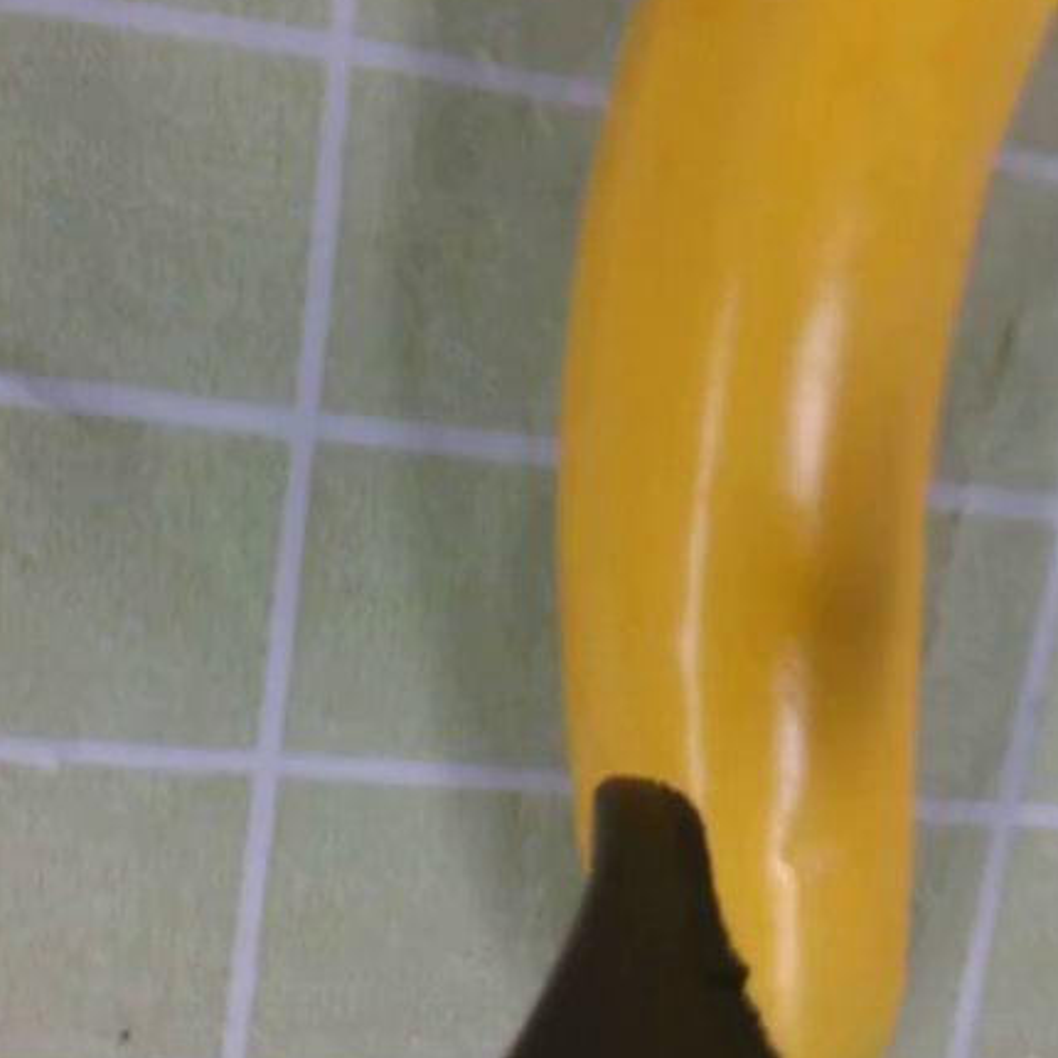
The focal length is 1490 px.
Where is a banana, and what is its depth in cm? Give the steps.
Position in the image: (778, 476)
Endpoints: (561, 495), (920, 554)
Size in pixels = √((920 - 561)² + (554 - 495)²) = 364 px
Physical size ≈ 3.8 cm
Distance from the camera = focal length × physical size / size in pixels = 1490 × 3.8 / 364 = 15.6 cm
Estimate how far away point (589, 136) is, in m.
0.176
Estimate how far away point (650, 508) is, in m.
0.147
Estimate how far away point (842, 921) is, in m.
0.156
